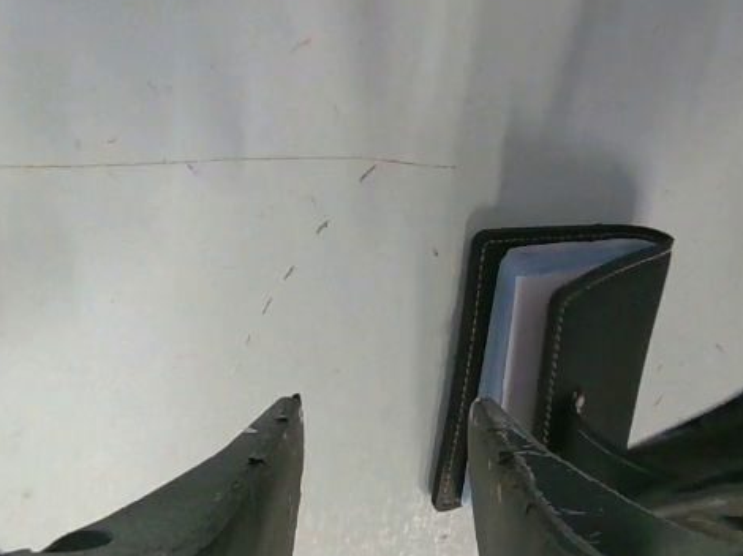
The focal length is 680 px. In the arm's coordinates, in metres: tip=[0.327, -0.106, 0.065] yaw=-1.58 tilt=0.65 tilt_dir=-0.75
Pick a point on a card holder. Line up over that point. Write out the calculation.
Card holder: pixel (603, 305)
Spot straight below the gripper: (296, 327)
Error right in the picture: about 0.100 m
Error up in the picture: about -0.006 m (as if seen from straight overhead; perspective puts the point's pixel above the landing spot)
Picture right, in the arm's axes = (cos(yaw), sin(yaw)) = (cos(-1.58), sin(-1.58)) = (-0.009, -1.000)
Picture up, in the arm's axes = (-sin(yaw), cos(yaw)) = (1.000, -0.009)
Move = error right * picture right + error up * picture up = 0.100 * (-0.009, -1.000) + (-0.006) * (1.000, -0.009) = (-0.007, -0.100) m
New position = tip + move = (0.327, -0.106) + (-0.007, -0.100) = (0.320, -0.206) m
Distance to move = sqrt((-0.007)^2 + (-0.100)^2) = 0.100 m
Lined up to begin with (within 0.02 m)? 0.100 >= 0.02, so no
